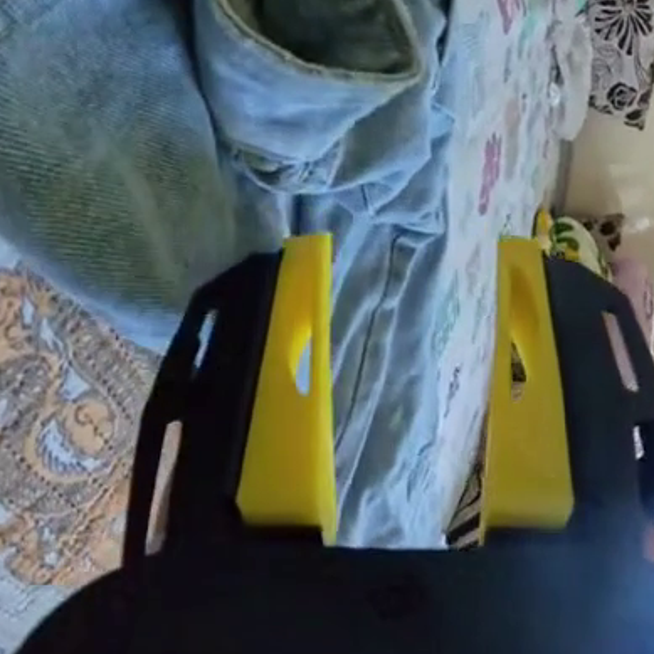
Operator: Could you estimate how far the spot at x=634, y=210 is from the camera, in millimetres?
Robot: 1972 mm.
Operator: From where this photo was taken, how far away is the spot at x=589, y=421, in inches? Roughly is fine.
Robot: 3 in.
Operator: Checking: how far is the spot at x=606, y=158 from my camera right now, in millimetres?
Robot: 1868 mm.
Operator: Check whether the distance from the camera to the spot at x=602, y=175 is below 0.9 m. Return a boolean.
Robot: False
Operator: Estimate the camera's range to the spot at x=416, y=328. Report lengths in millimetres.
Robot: 428 mm.
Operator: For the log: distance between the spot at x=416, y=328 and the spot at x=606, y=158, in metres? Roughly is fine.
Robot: 2.04 m.
